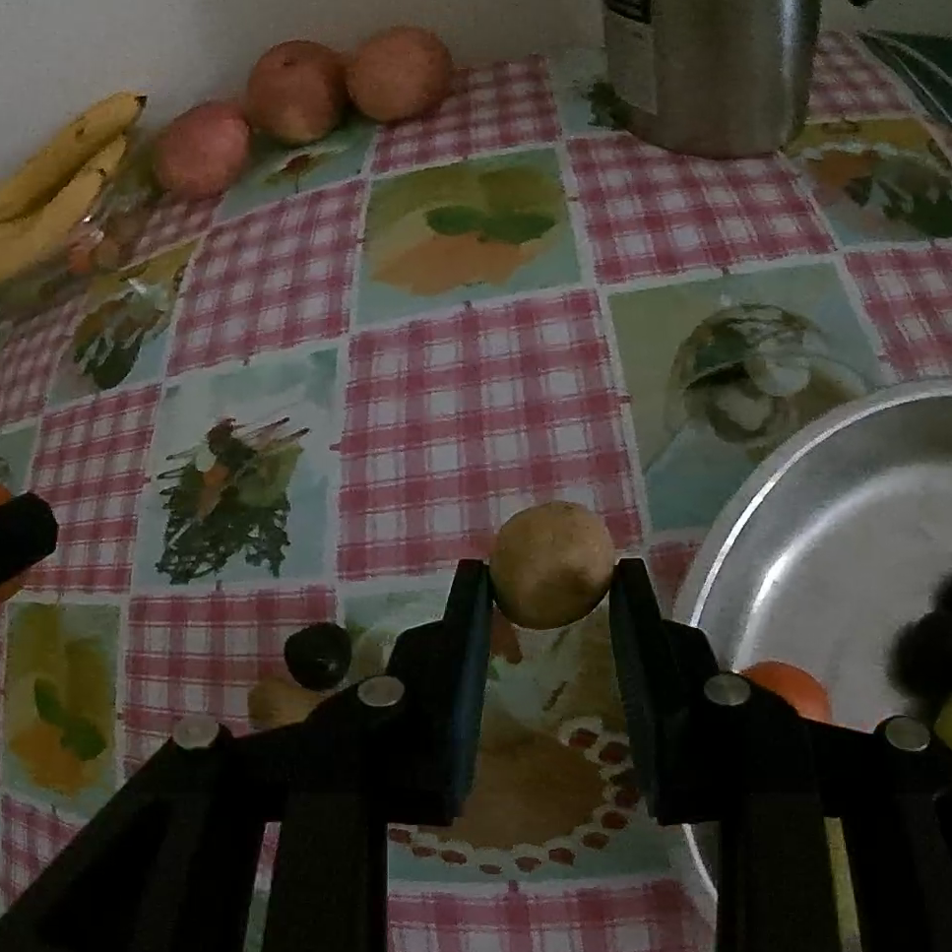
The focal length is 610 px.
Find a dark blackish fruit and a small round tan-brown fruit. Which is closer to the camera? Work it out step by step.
Dark blackish fruit: at (319, 650), depth ≈ 20.3 cm
Small round tan-brown fruit: at (554, 556), depth ≈ 11.1 cm
Compare the depths: 11.1 < 20.3
Closer to the camera: small round tan-brown fruit
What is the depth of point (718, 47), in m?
0.261
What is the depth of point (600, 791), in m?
0.183
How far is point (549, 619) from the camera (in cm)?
11.4
